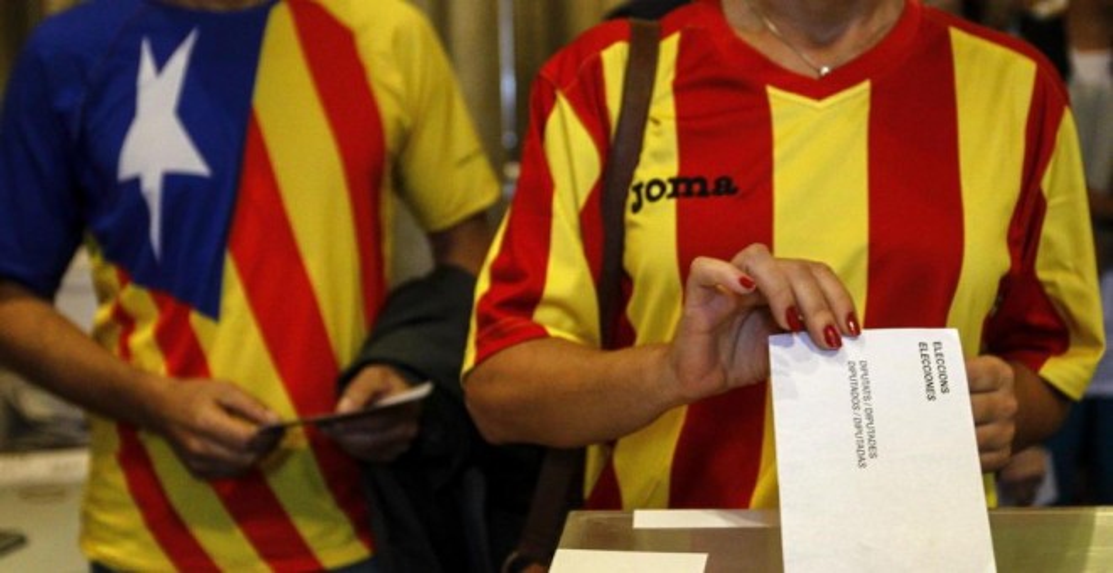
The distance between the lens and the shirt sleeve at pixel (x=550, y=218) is 1.80 m.
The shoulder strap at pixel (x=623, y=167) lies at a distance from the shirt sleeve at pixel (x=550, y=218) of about 0.07 m.
